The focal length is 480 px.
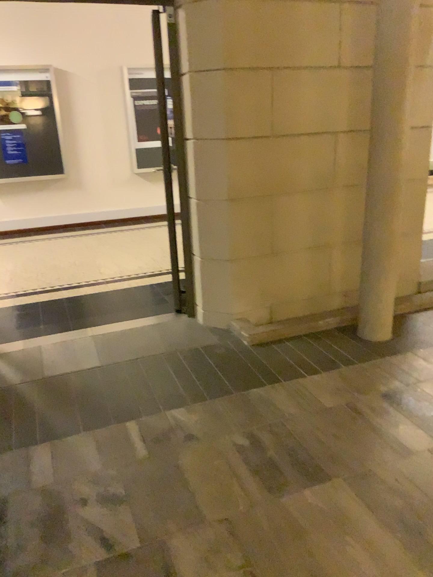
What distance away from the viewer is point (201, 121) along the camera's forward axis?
305cm

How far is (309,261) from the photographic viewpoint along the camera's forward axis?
11.5 ft

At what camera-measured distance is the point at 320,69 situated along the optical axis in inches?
122

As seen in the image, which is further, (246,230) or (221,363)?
(246,230)

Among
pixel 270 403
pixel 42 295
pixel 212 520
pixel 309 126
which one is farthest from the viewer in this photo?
pixel 42 295

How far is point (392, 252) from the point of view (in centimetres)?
298

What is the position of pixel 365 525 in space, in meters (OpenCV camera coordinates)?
(0.55, 0.89, 1.75)

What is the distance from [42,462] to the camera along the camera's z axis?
213 centimetres

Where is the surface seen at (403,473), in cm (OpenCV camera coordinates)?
(78, 80, 199)

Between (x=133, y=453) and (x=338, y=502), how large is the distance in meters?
0.91

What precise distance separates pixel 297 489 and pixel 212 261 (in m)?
1.74

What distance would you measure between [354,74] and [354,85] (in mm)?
70

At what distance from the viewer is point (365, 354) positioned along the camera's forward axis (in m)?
2.99

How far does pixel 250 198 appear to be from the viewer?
3.20 m

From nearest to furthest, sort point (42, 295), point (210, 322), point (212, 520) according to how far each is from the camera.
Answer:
point (212, 520) < point (210, 322) < point (42, 295)

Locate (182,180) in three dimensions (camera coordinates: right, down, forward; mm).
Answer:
(-230, -714, 3350)

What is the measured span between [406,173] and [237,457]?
1.94 meters

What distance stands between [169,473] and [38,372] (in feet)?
4.13

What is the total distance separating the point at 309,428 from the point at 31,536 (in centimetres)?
128

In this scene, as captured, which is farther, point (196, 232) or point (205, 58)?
point (196, 232)

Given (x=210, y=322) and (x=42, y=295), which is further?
(x=42, y=295)

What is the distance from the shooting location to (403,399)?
2.51m

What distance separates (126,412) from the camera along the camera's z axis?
248 cm
